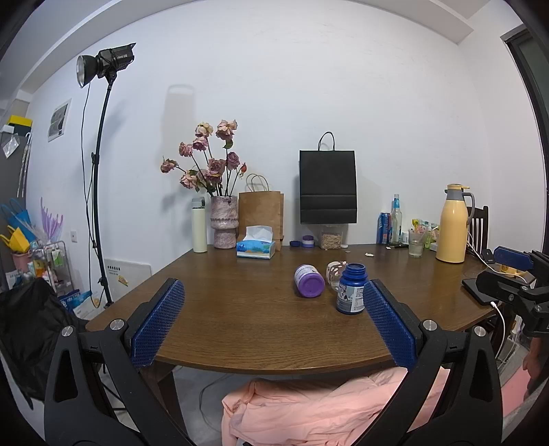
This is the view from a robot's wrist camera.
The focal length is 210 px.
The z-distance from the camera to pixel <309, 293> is forty-seven centimetres.
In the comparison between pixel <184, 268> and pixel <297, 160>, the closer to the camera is pixel <184, 268>.
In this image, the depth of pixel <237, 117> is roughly ninety-eight centimetres.
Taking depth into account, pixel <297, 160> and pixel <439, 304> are eighty-five centimetres apart.
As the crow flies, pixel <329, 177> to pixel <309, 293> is fifty-seven centimetres.
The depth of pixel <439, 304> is thirty-five centimetres.
